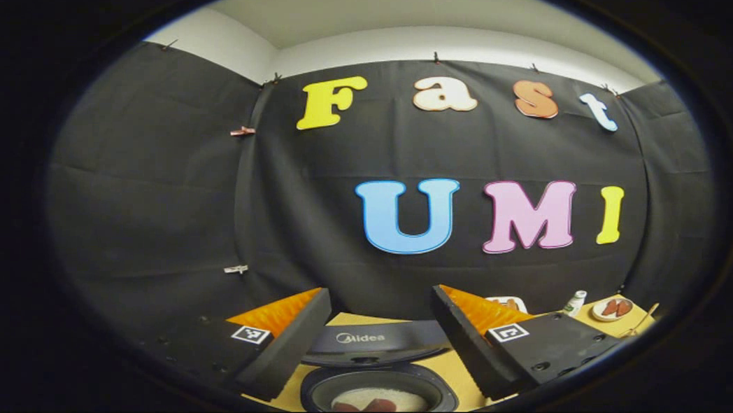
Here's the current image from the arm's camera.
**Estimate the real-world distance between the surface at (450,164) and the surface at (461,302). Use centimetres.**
64.6

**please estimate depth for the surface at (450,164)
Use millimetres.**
676

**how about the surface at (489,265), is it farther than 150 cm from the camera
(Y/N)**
N

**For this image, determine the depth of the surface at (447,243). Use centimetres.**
68.8

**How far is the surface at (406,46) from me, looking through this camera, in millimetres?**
704

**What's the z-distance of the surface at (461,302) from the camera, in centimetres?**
11.0

